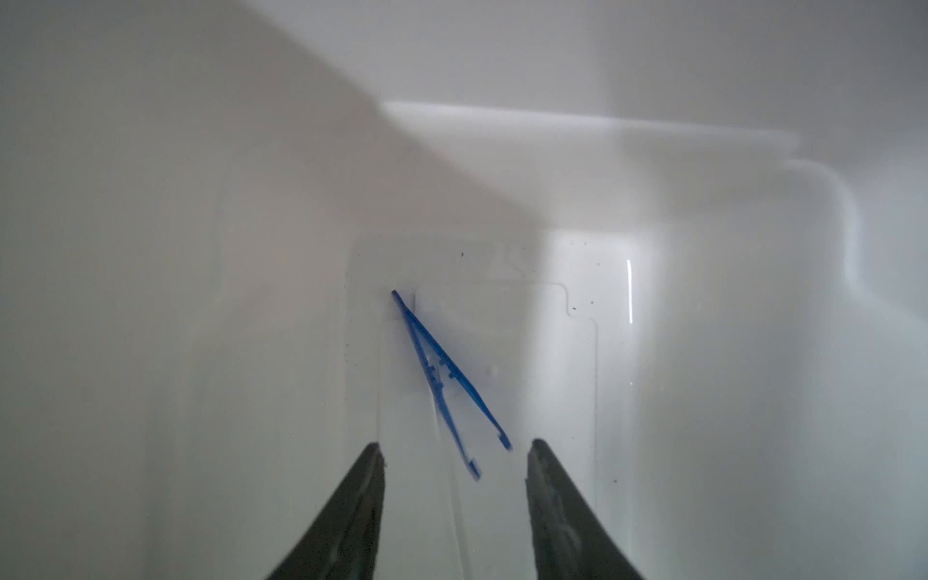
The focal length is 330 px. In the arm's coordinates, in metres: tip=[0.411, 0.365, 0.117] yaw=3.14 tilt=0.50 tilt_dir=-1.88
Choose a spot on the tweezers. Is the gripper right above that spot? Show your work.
Tweezers: pixel (417, 329)
Where the gripper would land: (419, 368)
Error right in the image ≈ -0.001 m
Error up in the image ≈ 0.022 m
Image right, in the arm's axes = (cos(yaw), sin(yaw)) = (cos(3.14), sin(3.14)) = (-1.000, 0.002)
Image up, in the arm's axes = (-sin(yaw), cos(yaw)) = (-0.002, -1.000)
Move = error right × image right + error up × image up = -0.001 × (-1.000, 0.002) + 0.022 × (-0.002, -1.000) = (0.001, -0.022) m
Target = tip + move = (0.411, 0.365) + (0.001, -0.022) = (0.412, 0.343) m
Length of the move = √(0.001² + (-0.022)²) = 0.022 m
Lined up (within 0.02 m)? 0.022 ≥ 0.02, so no
